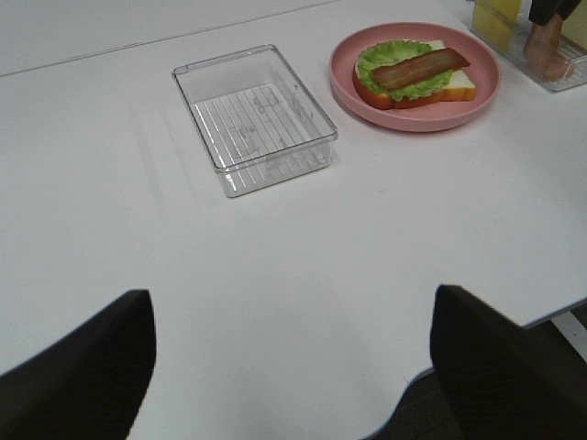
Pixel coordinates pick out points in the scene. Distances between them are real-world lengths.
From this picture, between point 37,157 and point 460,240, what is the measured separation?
46.7 centimetres

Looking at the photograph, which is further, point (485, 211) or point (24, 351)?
point (485, 211)

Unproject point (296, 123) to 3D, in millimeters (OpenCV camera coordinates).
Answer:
(6, -93, 548)

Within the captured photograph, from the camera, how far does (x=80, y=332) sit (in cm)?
9.3

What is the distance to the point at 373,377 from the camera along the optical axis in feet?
1.146

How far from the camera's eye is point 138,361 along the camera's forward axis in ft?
0.353

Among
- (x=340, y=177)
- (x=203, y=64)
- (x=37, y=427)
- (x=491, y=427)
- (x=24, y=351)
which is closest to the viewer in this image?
(x=37, y=427)

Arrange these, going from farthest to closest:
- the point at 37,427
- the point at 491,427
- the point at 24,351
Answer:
the point at 24,351
the point at 491,427
the point at 37,427

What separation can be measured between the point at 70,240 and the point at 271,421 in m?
0.259

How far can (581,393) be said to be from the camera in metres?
0.071

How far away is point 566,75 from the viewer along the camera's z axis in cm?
56.3

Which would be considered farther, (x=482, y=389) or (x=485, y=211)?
(x=485, y=211)

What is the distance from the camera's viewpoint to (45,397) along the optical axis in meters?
0.071

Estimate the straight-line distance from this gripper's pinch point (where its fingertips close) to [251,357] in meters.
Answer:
0.260

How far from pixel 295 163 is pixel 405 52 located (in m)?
0.238

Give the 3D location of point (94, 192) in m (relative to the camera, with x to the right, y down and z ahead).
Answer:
(-0.209, -0.009, 0.483)

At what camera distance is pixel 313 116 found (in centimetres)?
51.1

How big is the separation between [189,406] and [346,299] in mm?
150

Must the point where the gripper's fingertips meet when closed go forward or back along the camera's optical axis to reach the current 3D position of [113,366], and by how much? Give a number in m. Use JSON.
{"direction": "back", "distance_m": 0.026}

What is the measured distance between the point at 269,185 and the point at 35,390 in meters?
0.411

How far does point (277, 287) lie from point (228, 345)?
0.065m

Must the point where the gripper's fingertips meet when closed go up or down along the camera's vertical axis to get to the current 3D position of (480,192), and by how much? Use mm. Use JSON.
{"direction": "up", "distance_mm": 40}

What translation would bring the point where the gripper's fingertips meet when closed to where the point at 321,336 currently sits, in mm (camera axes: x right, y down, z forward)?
(24, 80, 251)

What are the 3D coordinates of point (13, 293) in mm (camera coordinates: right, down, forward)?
(-247, 83, 405)

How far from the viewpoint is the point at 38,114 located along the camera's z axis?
57.2cm

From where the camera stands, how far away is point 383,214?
0.454 meters
